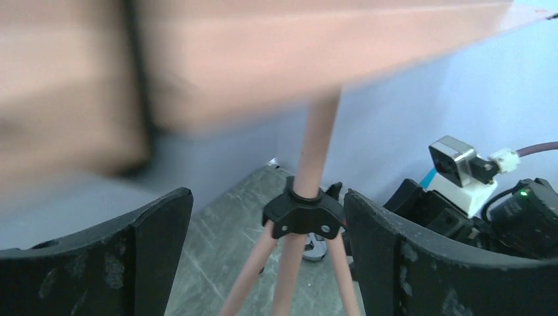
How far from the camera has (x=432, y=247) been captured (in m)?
0.074

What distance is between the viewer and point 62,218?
0.370 m

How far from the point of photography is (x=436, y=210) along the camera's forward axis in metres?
0.291

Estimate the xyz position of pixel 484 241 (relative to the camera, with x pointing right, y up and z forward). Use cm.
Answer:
(21.2, -8.4, 28.9)

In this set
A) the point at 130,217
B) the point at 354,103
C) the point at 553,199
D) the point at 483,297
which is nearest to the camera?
the point at 483,297

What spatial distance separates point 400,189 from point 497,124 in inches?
13.74

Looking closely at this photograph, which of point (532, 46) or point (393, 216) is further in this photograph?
point (532, 46)

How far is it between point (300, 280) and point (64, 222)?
1.202 ft

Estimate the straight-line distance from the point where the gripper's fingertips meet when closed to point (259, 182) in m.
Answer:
0.573

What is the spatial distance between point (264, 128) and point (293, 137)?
0.094m

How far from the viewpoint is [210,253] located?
519 mm

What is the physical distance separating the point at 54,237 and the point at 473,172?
1.635ft

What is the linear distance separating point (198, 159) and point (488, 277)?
1.783ft

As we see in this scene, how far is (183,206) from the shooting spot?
0.137 meters

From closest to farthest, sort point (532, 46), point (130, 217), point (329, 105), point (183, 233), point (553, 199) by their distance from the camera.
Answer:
1. point (130, 217)
2. point (183, 233)
3. point (329, 105)
4. point (553, 199)
5. point (532, 46)

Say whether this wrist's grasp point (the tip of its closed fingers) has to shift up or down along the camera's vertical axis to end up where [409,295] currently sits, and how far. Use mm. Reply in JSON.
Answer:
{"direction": "down", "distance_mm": 19}

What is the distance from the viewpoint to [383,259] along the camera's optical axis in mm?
93

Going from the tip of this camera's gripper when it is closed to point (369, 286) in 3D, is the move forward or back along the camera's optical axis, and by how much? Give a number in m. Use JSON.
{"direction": "back", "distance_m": 0.041}

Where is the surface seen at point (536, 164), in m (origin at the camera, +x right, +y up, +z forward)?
(0.473, -0.008, 0.514)

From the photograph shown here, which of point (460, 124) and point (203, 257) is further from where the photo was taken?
point (460, 124)

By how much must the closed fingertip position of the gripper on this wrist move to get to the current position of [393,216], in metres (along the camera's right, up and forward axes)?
(0.048, -0.004, -0.045)

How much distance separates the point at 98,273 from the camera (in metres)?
0.072

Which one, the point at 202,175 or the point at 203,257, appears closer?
the point at 203,257

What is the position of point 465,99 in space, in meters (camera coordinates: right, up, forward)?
(0.355, 0.114, 0.534)

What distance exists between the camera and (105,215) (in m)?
0.422

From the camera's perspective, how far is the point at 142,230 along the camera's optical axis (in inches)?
3.75

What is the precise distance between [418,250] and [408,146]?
2.000ft
